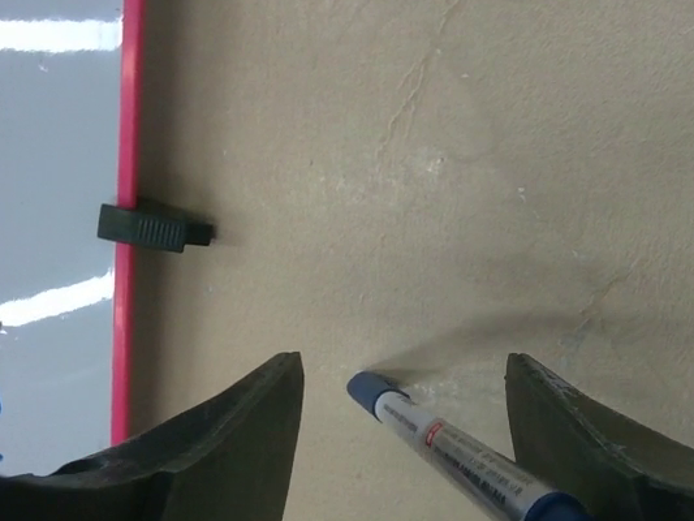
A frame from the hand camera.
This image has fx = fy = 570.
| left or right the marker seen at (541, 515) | right |
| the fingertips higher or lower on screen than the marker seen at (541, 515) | higher |
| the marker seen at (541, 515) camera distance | 9.1 centimetres |
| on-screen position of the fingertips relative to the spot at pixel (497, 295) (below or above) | below |
